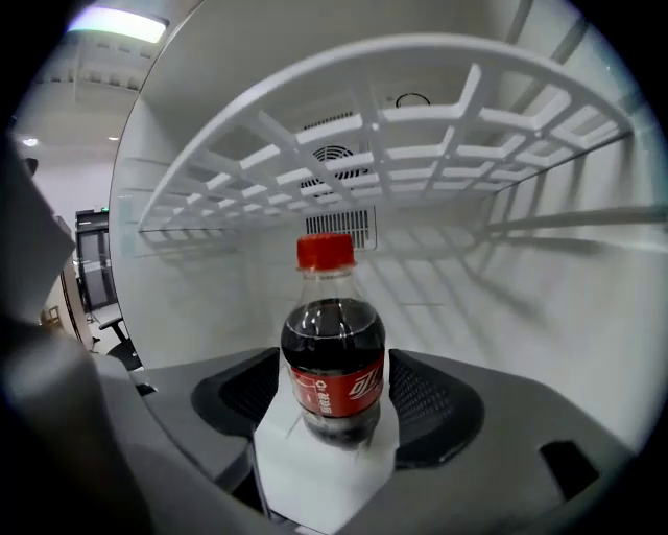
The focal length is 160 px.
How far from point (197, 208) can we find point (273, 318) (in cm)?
22.0

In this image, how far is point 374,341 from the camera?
6.9 centimetres

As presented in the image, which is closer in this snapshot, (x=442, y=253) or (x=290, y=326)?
(x=290, y=326)

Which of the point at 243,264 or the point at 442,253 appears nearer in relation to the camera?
the point at 442,253

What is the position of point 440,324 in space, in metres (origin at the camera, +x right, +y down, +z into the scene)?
(0.138, 0.071, 0.177)

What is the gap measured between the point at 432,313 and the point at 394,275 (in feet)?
0.237

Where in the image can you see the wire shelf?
[418,125]

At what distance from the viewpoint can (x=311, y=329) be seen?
68 millimetres

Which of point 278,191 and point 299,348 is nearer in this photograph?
point 299,348

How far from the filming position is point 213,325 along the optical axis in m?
0.197

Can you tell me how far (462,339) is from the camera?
0.544 ft

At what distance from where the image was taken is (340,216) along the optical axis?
204 mm

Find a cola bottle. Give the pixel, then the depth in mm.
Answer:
(335, 355), 62 mm

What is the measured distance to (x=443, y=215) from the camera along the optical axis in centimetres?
15.9

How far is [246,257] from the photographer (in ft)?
0.862

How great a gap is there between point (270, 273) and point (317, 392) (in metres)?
0.227

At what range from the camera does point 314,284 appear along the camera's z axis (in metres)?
0.076

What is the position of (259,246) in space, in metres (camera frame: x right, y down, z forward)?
(-0.131, -0.041, 0.257)

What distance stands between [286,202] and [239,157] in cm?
21.3
